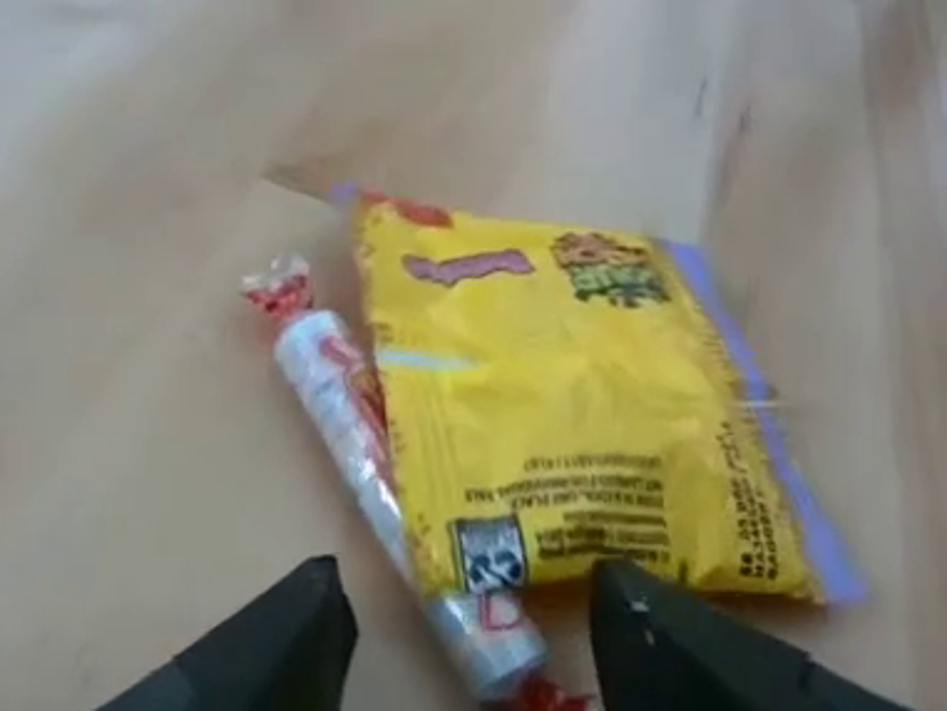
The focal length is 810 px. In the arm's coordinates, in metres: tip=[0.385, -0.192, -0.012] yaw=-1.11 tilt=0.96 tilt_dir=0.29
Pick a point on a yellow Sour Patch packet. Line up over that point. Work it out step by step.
Yellow Sour Patch packet: at (575, 428)
Spot straight below the gripper: (466, 592)
Offset right in the picture: about 0.009 m
Offset up in the picture: about 0.014 m
Picture right, in the arm's axes = (cos(yaw), sin(yaw)) = (cos(-1.11), sin(-1.11)) = (0.445, -0.896)
Picture up, in the arm's axes = (-sin(yaw), cos(yaw)) = (0.896, 0.445)
Move = offset right * picture right + offset up * picture up = 0.009 * (0.445, -0.896) + 0.014 * (0.896, 0.445) = (0.017, -0.002) m
New position = tip + move = (0.385, -0.192) + (0.017, -0.002) = (0.402, -0.194) m
Length of the move = sqrt(0.017^2 + (-0.002)^2) = 0.017 m
Already lined up (within 0.02 m)? 0.017 < 0.02, so yes
